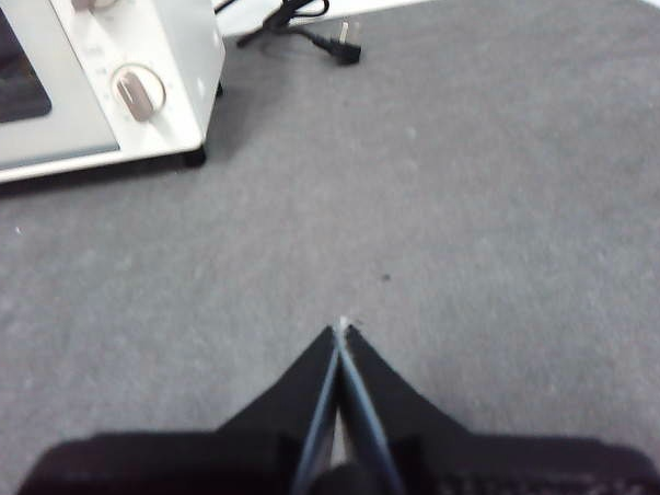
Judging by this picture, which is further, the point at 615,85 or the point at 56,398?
the point at 615,85

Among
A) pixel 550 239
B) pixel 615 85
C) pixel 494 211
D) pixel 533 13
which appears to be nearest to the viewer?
pixel 550 239

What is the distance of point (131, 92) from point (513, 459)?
0.35 m

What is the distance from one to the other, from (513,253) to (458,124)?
0.545 ft

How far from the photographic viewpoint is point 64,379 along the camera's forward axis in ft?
0.88

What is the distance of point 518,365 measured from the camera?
9.30 inches

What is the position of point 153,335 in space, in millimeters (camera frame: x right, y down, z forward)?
(-100, 50, 284)

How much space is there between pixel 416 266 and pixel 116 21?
25.1 centimetres

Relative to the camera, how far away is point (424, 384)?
0.771ft

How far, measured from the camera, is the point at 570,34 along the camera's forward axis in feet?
1.74

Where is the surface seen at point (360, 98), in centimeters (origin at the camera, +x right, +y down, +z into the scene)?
(3.0, -14.8, 48.6)

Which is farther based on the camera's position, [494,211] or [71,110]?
[71,110]

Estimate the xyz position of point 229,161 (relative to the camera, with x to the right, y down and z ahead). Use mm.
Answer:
(-86, -74, 423)

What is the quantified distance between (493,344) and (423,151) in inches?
7.60

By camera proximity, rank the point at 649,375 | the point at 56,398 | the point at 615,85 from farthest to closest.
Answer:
the point at 615,85 → the point at 56,398 → the point at 649,375

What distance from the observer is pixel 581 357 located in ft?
0.77

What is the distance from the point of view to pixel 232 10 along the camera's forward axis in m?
0.69

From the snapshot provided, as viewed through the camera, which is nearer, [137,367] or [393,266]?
[137,367]

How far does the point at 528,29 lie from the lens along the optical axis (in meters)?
0.56

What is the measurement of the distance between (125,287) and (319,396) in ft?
0.85

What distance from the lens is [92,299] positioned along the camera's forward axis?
0.31 m

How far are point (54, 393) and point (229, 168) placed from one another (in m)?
0.22

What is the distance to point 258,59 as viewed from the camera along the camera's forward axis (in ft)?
1.99
